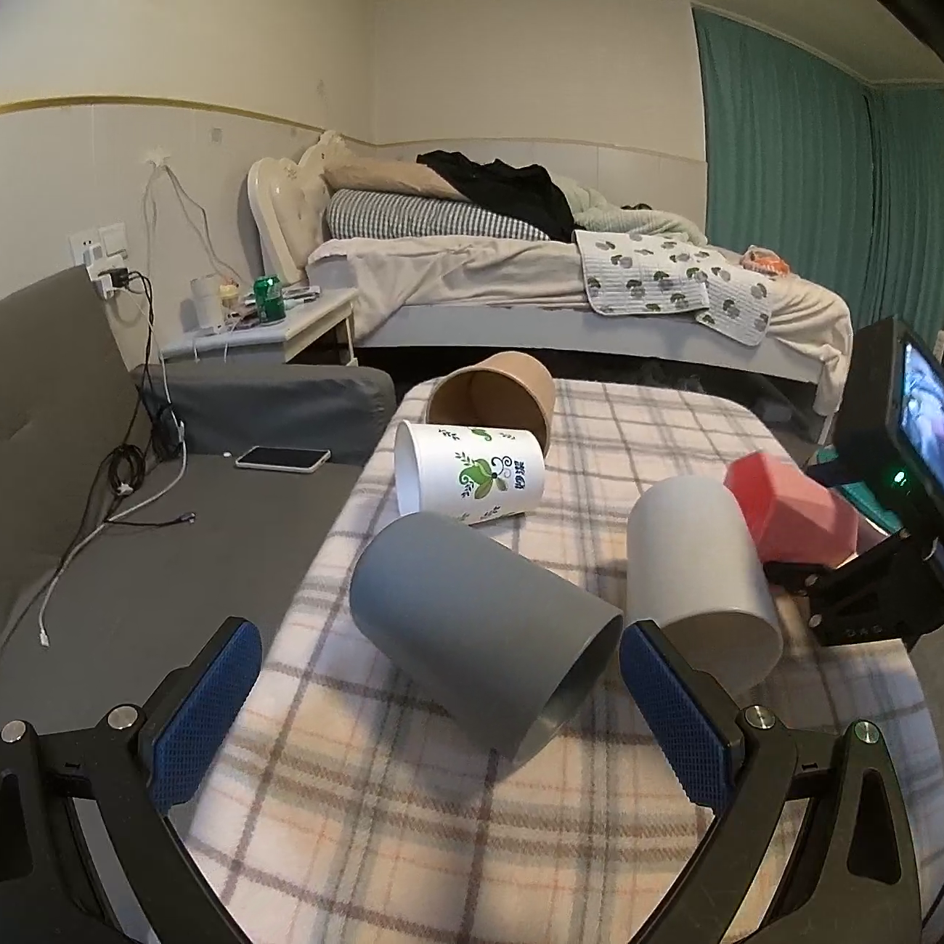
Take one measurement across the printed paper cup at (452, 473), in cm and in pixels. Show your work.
Physical size ~ 10.0 cm
Edges: (394, 470), (544, 480)
Size in pixels = sqrt((544 - 394)**2 + (480 - 470)**2) = 150 px
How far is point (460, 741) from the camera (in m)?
0.17
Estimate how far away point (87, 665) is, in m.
0.40
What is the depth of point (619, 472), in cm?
33.3
